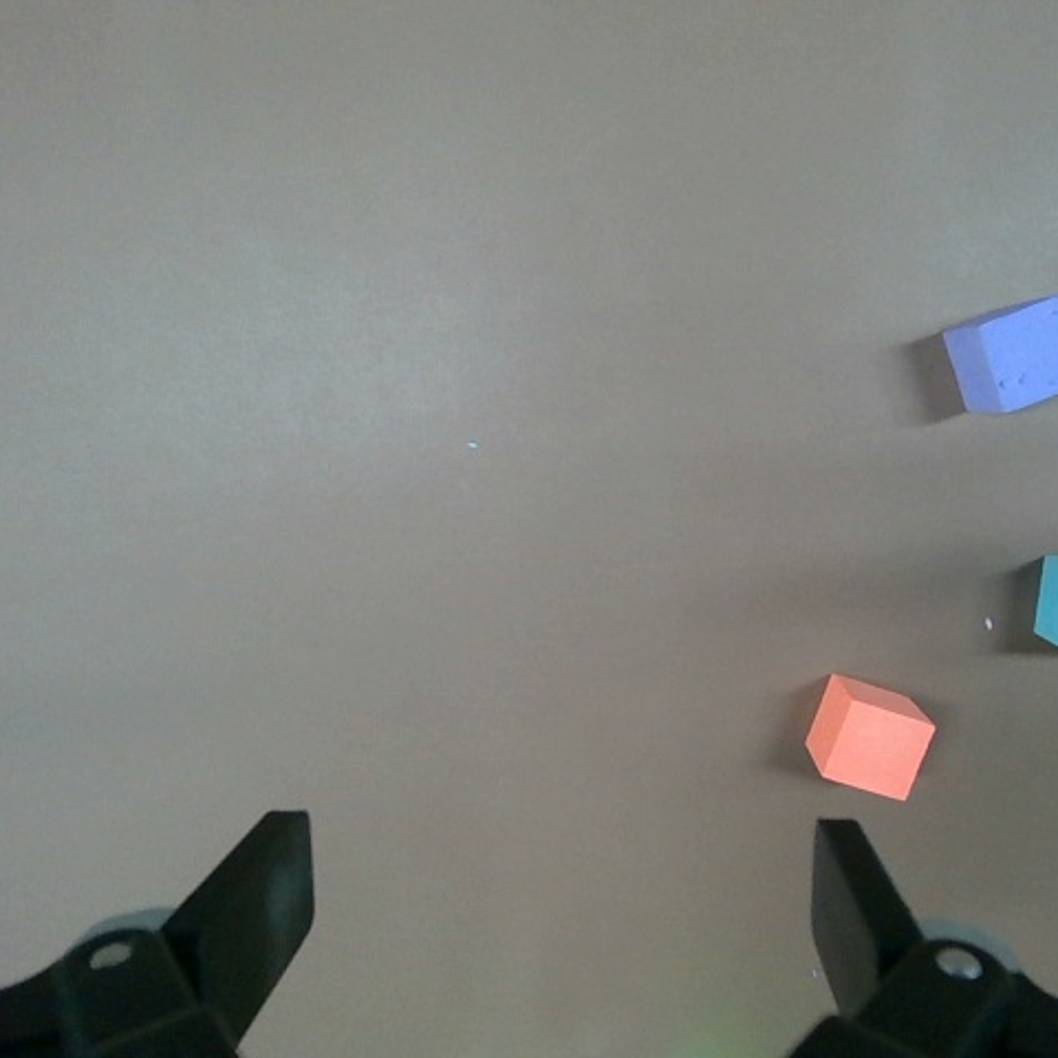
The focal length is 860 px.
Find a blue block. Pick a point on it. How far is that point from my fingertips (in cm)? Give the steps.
Where the fingertips would meet: pixel (563, 861), depth ≈ 16.4 cm
Blue block: pixel (1019, 358), depth ≈ 54.4 cm
Ahead = object depth - fingertip depth = 54.4 - 16.4 = 38.0 cm
Right of the fingertips ≈ 26.8 cm
Down from the fingertips ≈ -17.8 cm
Straight-line distance = √(ahead² + right² + down²) = √(38.0² + 26.8² + (-17.8)²) = 49.8 cm
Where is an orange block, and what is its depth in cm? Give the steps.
Position in the image: (867, 739)
Edges: (813, 720), (922, 756)
Size in pixels = √((922 - 813)² + (756 - 720)²) = 115 px
Actual size ≈ 7.9 cm
Depth = focal length × actual size / size in pixels = 860 × 7.9 / 115 = 59.1 cm
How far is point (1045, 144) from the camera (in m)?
0.584
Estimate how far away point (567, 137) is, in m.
0.584
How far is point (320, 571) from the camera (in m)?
0.631
